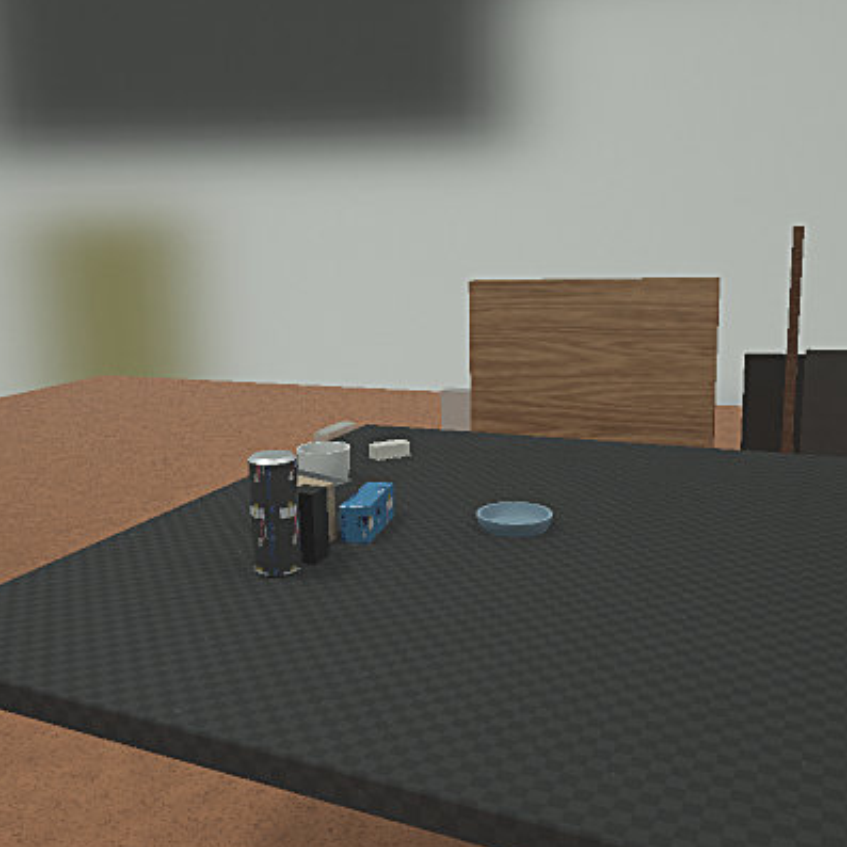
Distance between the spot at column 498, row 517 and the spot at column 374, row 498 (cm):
16.9 centimetres
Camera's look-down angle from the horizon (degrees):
12°
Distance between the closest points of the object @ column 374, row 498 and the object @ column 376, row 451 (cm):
29.4 centimetres
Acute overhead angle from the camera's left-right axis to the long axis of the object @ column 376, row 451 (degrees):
31°
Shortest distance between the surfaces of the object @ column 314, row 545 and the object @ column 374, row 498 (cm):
4.7 centimetres
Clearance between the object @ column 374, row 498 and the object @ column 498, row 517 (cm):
11.4 centimetres
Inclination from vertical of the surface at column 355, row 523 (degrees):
0°
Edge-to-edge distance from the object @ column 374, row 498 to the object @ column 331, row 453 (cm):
13.5 centimetres
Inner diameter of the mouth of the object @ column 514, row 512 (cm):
8.6 centimetres
